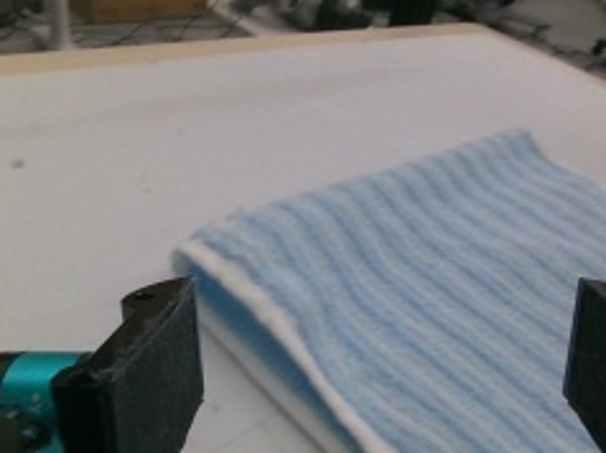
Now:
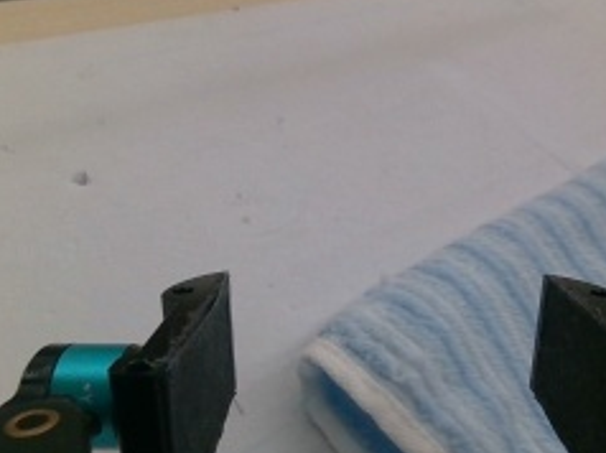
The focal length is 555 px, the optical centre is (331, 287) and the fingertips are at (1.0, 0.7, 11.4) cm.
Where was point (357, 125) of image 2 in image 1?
[243, 135]
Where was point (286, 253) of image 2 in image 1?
[177, 211]
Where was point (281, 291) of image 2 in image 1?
[171, 233]
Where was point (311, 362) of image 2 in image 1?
[184, 256]
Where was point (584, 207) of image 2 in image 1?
[409, 178]
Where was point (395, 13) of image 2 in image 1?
[284, 66]
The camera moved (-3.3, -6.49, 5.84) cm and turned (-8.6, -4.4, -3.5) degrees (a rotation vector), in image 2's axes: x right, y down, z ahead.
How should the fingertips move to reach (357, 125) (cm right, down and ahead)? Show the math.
Same point in image 1: (243, 135)
Lens distortion: small
Corrected for the turn = (243, 135) rotated by (8.6, 4.4, 3.5) degrees = (295, 39)
Shift in y = 39 − 125 = -86 px
Pixels from centre = 39 − 287 = -248 px
Depth = (focal length × move down − pixels from centre × move ahead) / shift = (555 × (-6.49) − (-248) × 5.84) / (-86) = (-3601.95 − (-1448.32)) / (-86) = -2153.63 / (-86) = 25.0 cm
Right of the camera = (x − centre x) × depth / focal length = (357 − 331) × 25.0 / 555 = 1.2 cm
Down from the camera = (y − centre y) × depth / focal length = (125 − 287) × 25.0 / 555 = -7.3 cm
Offset = (right, down, depth) − fingertips = (1.2, -7.3, 25.0) − (1.0, 0.7, 11.4) = (0.2, -8.0, 13.6) cm
Is that point where the fingertips would close? no
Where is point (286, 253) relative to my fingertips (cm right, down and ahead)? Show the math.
Same point in image 1: (177, 211)
Lens distortion: small
Corrected for the turn = (177, 211) rotated by (8.6, 4.4, 3.5) degrees = (225, 118)
Shift in y = 118 − 253 = -135 px
Pixels from centre = 118 − 287 = -169 px
Depth = (focal length × move down − pixels from centre × move ahead) / shift = (555 × (-6.49) − (-169) × 5.84) / (-135) = (-3601.95 − (-986.96)) / (-135) = -2614.99 / (-135) = 19.4 cm
Right of the camera = (x − centre x) × depth / focal length = (286 − 331) × 19.4 / 555 = -1.6 cm
Down from the camera = (y − centre y) × depth / focal length = (253 − 287) × 19.4 / 555 = -1.2 cm
Offset = (right, down, depth) − fingertips = (-1.6, -1.2, 19.4) − (1.0, 0.7, 11.4) = (-2.6, -1.9, 8.0) cm
Is that point where the fingertips would close? no
